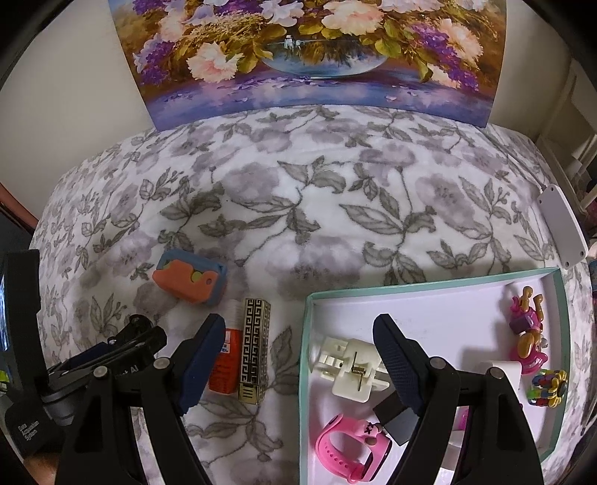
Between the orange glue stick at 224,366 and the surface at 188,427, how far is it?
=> roughly 3.3 in
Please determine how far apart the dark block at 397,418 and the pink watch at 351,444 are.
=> roughly 2.2 in
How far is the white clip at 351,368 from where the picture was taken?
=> roughly 4.6 in
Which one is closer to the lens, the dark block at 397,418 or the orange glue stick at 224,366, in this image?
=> the dark block
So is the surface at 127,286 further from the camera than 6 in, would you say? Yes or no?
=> yes
